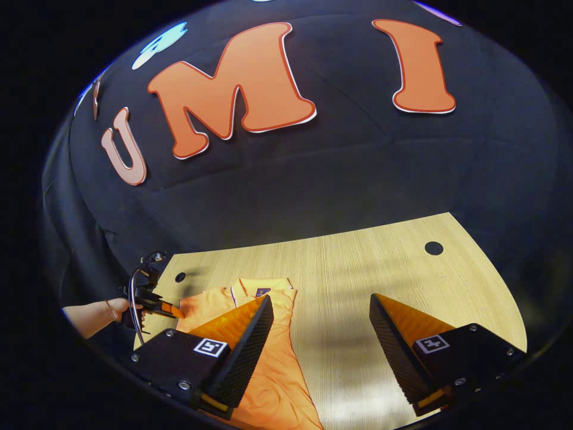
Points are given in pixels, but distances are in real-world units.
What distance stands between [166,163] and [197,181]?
0.370 ft

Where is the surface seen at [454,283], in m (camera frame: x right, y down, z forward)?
(0.359, 0.171, 0.270)

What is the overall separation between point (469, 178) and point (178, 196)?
32.95 inches

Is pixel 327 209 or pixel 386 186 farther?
pixel 327 209

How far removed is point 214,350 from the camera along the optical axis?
64 millimetres

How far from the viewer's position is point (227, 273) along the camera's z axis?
0.558 metres

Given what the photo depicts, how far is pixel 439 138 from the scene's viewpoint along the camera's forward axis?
0.944ft

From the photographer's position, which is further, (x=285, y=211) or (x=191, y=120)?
(x=285, y=211)

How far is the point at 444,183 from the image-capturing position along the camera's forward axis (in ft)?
1.209

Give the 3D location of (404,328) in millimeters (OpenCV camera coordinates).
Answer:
(64, 74, 75)

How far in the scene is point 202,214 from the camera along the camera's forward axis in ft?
1.818

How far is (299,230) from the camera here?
22.12 inches

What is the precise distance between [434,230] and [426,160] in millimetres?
234

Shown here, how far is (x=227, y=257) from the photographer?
2.060 feet

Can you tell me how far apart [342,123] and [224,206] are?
1.251 feet

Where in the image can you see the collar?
(261, 288)

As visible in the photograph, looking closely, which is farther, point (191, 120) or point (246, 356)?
point (191, 120)

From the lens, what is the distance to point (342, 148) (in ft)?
1.186
